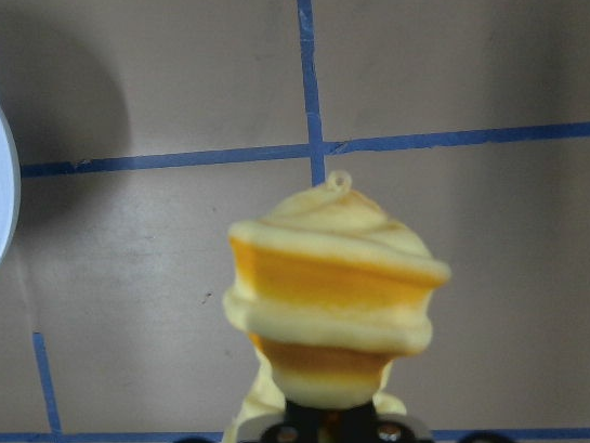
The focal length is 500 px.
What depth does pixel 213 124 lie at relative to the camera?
1.220ft

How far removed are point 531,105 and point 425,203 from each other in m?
0.098

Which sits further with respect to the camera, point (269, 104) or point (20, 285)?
point (20, 285)

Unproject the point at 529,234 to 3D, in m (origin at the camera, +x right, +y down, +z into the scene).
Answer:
(0.172, 0.009, 0.373)

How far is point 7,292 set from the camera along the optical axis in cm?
41.9

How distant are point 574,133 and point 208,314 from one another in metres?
0.303

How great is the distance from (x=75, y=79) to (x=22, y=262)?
0.157 meters

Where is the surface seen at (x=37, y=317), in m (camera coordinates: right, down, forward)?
(-0.217, 0.081, 0.422)

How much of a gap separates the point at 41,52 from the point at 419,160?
291mm

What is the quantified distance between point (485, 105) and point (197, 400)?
1.069 ft

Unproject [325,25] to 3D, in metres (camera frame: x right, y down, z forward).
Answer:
(0.021, -0.137, 0.350)

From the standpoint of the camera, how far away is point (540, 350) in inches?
15.47

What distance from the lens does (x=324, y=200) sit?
14.1cm

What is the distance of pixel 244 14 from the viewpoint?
0.352m

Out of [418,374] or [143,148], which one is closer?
[143,148]

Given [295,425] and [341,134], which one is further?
[341,134]

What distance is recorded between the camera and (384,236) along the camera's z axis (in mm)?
130

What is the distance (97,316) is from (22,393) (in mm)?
109

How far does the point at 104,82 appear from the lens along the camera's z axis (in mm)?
371

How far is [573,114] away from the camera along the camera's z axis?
0.351 meters

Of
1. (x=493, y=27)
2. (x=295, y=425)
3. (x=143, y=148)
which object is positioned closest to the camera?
(x=295, y=425)

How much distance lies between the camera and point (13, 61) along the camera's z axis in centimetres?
37.2

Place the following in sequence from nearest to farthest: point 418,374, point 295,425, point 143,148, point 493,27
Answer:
1. point 295,425
2. point 493,27
3. point 143,148
4. point 418,374
